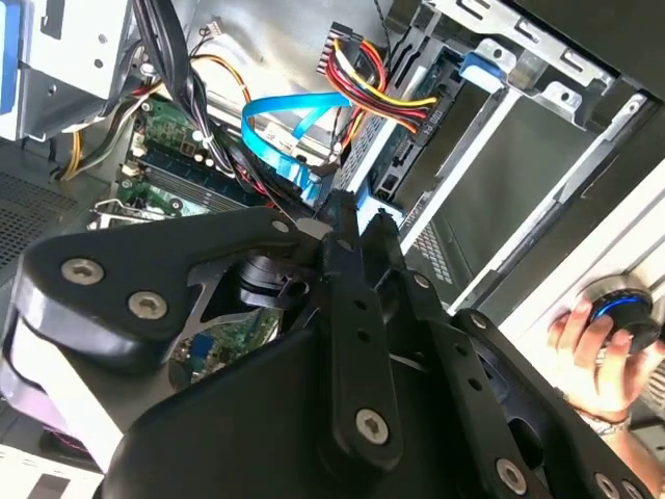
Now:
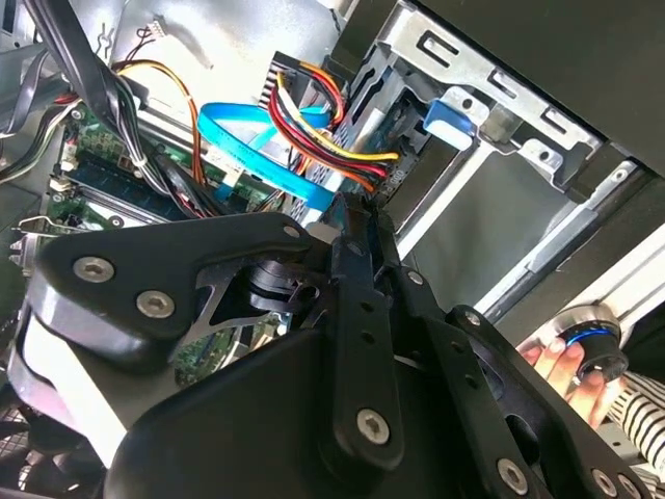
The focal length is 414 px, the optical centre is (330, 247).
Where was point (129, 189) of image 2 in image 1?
[190, 171]
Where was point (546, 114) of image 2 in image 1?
[564, 55]
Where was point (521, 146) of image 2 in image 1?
[544, 89]
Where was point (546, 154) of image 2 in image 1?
[566, 95]
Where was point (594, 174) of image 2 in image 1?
[610, 107]
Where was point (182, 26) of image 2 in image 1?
[236, 24]
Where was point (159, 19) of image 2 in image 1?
[217, 19]
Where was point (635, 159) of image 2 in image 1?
[645, 91]
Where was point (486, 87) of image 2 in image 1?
[513, 35]
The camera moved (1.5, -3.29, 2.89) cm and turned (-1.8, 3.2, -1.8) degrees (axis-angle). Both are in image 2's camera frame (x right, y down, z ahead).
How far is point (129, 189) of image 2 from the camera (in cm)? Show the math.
In image 1: (190, 171)
Lens distortion: small
Corrected for the turn = (190, 171) rotated by (1.8, -3.2, 1.8) degrees = (165, 151)
Shift in y = 151 - 189 = -38 px
Pixels from centre = 151 - 247 = -96 px
Depth = (focal length × move down - pixels from centre × move ahead) / shift = (414 × (-3.29) - (-96) × 2.89) / (-38) = (-1362.06 - (-277.44)) / (-38) = -1084.62 / (-38) = 28.5 cm
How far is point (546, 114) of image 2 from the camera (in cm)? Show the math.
In image 1: (564, 55)
Lens distortion: small
Corrected for the turn = (564, 55) rotated by (1.8, -3.2, 1.8) degrees = (543, 52)
Shift in y = 52 - 114 = -62 px
Pixels from centre = 52 - 247 = -195 px
Depth = (focal length × move down - pixels from centre × move ahead) / shift = (414 × (-3.29) - (-195) × 2.89) / (-62) = (-1362.06 - (-563.55)) / (-62) = -798.51 / (-62) = 12.9 cm
